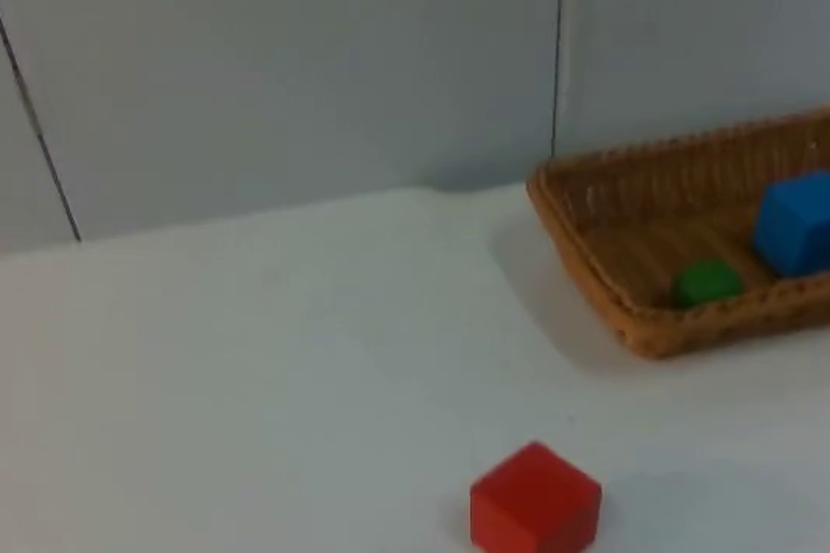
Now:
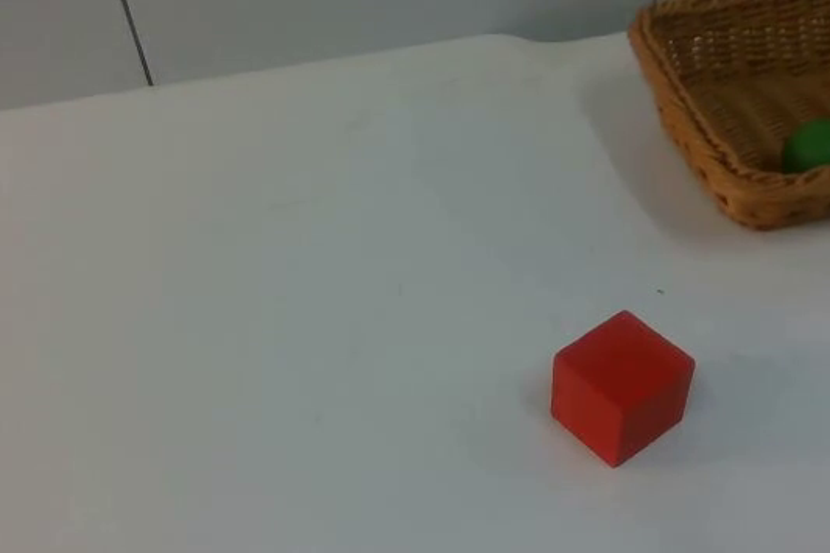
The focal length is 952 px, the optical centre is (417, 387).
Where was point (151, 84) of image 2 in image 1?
[79, 240]
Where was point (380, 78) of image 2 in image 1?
[301, 229]
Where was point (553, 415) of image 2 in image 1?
[473, 542]
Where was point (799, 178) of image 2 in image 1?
[687, 314]
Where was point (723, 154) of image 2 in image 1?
[617, 295]
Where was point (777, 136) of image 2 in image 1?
[668, 274]
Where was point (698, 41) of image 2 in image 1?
[591, 191]
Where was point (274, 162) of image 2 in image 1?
[200, 310]
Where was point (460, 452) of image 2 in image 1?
out of view
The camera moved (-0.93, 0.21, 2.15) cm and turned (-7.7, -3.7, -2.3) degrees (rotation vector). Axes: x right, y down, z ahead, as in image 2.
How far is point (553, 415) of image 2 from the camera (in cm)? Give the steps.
In image 1: (473, 542)
Lens distortion: small
Corrected for the turn = (473, 542) rotated by (7.7, 3.7, 2.3) degrees = (530, 417)
Parallax in x = 530 − 553 = -23 px
Pixels from centre = 530 − 417 = 113 px
Depth = (focal length × move right − pixels from centre × move ahead) ÷ parallax = (952 × (-0.93) − 113 × 2.15) ÷ (-23) = (-885.36 − 242.95) ÷ (-23) = -1128.31 ÷ (-23) = 49.1 cm
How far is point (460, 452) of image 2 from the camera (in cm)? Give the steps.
In image 1: out of view, so can't triangulate
Estimated depth ≈ 48.9 cm
